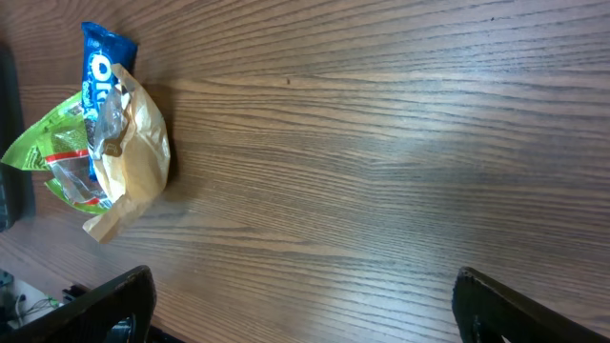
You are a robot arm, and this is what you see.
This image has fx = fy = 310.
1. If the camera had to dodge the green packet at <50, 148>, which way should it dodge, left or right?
right
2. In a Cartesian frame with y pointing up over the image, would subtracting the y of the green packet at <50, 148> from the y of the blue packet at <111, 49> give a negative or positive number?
positive
